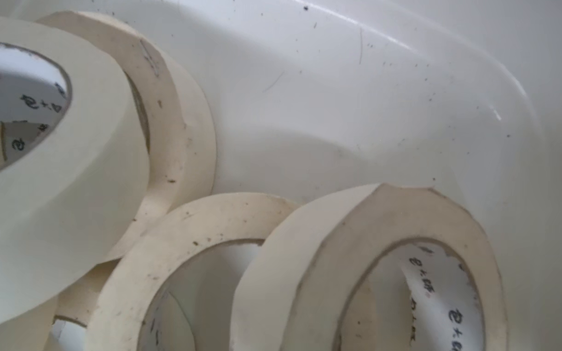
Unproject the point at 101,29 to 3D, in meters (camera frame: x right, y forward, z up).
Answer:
(-0.085, 0.163, 0.064)

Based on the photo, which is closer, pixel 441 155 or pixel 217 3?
pixel 441 155

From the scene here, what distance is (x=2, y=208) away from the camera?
0.292 feet

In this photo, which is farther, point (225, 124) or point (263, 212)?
point (225, 124)

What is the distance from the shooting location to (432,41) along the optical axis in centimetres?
16.1

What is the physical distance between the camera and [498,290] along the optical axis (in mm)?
119

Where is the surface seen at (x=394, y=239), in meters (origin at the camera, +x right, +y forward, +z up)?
(0.038, 0.099, -0.020)

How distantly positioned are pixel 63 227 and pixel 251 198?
0.064 meters

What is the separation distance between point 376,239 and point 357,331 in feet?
0.187

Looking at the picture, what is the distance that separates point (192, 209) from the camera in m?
0.129

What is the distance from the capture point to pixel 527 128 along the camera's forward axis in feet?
0.484

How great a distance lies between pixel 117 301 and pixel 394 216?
106mm

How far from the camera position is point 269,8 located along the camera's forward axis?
0.607ft

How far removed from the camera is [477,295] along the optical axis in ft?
0.378

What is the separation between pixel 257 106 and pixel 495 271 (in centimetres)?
14.2

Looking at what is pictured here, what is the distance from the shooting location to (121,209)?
0.118 meters

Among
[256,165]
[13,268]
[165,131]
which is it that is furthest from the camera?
[256,165]

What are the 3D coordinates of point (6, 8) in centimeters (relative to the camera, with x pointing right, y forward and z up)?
(-14.8, 18.9, 8.4)

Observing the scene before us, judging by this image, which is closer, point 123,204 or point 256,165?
point 123,204

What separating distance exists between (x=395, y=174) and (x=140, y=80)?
0.136 metres

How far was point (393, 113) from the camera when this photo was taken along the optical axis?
169 millimetres

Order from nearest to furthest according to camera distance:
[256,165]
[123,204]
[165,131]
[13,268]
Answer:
[13,268]
[123,204]
[165,131]
[256,165]
